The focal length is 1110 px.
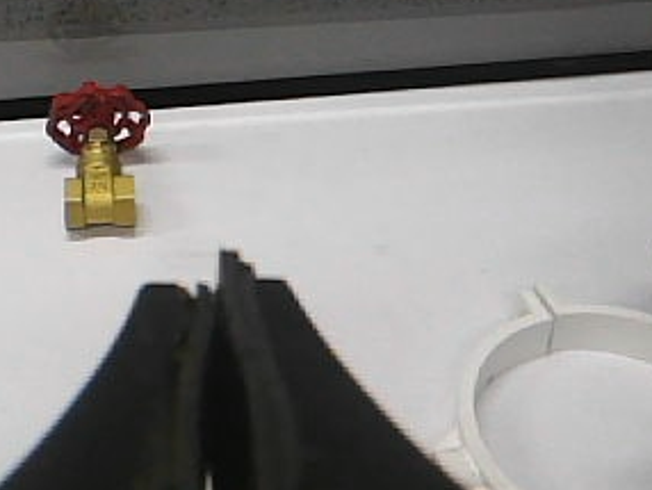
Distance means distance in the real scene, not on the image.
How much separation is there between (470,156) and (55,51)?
226 millimetres

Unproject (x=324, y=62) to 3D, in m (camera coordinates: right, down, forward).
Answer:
(0.000, -0.102, 0.624)

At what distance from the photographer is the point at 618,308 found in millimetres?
487

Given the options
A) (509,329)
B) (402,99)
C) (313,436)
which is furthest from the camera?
(402,99)

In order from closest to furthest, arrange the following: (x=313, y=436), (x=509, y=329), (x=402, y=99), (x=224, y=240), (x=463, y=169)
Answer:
(x=313, y=436) → (x=509, y=329) → (x=224, y=240) → (x=463, y=169) → (x=402, y=99)

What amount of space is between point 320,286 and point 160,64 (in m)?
0.172

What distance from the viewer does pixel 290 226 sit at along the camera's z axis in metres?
0.540

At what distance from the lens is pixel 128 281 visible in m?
0.503

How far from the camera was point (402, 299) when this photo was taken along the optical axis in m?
0.505

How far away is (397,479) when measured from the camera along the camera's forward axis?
0.083m

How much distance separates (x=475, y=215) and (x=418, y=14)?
0.123 meters

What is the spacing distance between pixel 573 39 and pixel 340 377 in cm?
57.9

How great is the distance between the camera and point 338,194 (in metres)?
0.561

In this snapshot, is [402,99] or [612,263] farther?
[402,99]

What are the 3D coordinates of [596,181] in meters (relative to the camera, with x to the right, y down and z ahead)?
(0.134, -0.033, 0.579)

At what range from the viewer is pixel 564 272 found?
20.72 inches

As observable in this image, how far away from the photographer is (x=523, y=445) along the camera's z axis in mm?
449

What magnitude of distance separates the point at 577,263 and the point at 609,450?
107 mm

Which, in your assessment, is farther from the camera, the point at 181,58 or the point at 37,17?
the point at 181,58

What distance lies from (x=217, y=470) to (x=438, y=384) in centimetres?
36.0

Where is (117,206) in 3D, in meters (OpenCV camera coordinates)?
(-0.097, -0.017, 0.517)

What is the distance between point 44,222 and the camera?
529 millimetres

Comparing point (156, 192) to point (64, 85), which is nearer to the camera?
point (156, 192)
